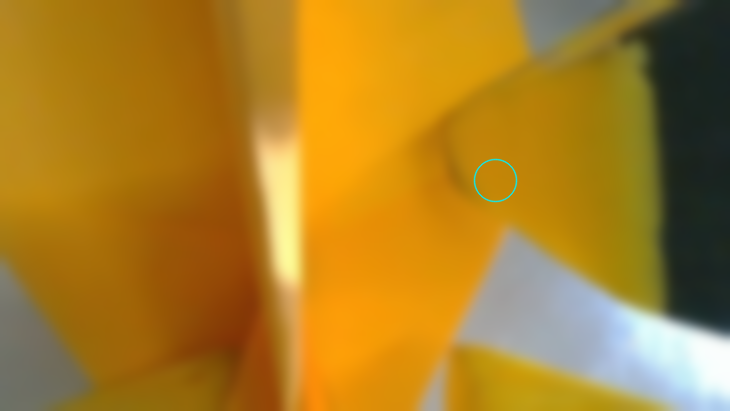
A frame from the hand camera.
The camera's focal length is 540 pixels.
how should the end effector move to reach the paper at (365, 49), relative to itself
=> Right: 0.4 cm, then up: 4.7 cm, then forward: 3.9 cm.
